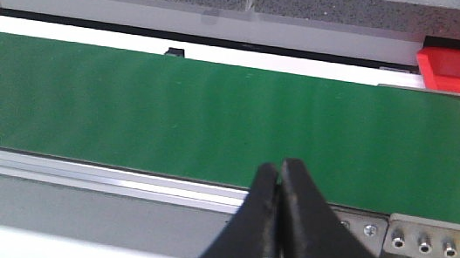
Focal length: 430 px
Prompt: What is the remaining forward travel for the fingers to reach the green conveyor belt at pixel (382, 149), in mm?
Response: around 165 mm

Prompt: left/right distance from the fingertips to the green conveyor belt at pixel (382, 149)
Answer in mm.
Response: right 69 mm

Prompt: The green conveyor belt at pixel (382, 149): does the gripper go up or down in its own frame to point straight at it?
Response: down

